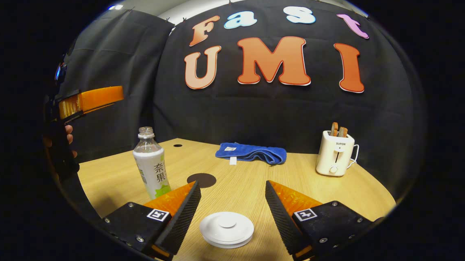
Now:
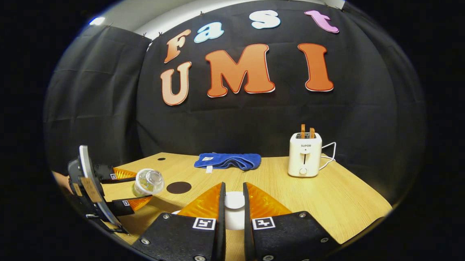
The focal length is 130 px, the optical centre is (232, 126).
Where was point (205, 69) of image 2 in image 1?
[236, 54]
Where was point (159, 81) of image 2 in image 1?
[182, 64]
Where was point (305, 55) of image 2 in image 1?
[341, 55]
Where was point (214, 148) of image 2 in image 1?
[235, 138]
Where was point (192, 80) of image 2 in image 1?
[221, 65]
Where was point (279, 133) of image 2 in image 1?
[306, 129]
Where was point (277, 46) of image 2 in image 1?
[313, 42]
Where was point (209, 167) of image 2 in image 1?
[233, 158]
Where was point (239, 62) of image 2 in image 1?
[275, 52]
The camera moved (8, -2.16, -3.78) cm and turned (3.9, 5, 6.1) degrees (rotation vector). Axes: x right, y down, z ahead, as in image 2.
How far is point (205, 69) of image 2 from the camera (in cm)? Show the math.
In image 1: (236, 54)
Lens distortion: too large to triangulate
Estimated depth ≈ 66.5 cm
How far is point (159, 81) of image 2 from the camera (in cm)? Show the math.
In image 1: (182, 64)
Lens distortion: too large to triangulate
Estimated depth ≈ 81.0 cm
